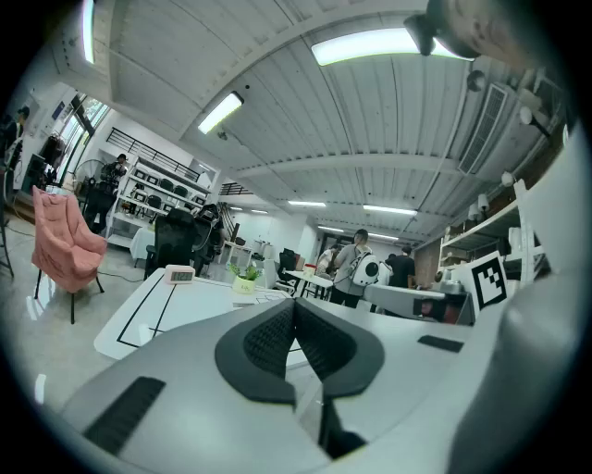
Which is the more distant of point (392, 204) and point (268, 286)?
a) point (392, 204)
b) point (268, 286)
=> a
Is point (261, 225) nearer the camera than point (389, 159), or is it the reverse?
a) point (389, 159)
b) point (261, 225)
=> a
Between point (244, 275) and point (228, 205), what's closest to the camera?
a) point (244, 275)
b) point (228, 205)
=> a
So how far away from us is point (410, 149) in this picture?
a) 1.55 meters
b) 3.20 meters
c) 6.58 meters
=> a
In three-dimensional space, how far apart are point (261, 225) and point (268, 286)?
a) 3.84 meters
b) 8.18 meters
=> a
